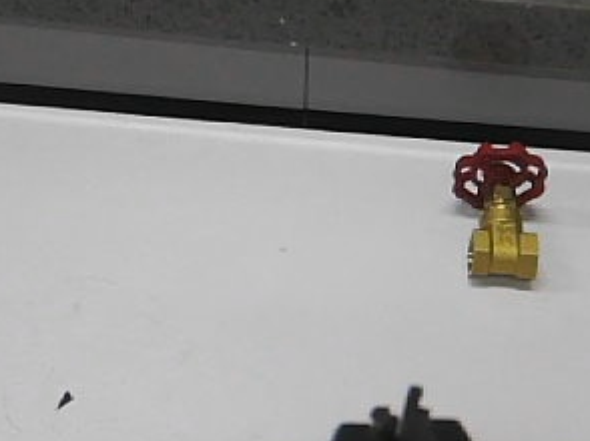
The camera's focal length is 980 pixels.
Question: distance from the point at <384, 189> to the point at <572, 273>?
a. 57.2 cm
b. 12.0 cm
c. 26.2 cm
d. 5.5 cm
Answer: b

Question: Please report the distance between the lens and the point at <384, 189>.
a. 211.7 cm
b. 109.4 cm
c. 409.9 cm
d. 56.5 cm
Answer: d

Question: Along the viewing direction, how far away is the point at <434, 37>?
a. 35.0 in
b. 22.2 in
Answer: b

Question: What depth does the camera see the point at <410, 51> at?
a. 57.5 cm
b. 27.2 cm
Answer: a

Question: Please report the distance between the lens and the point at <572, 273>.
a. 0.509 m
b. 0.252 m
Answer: a

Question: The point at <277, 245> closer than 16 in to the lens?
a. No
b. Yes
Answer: a

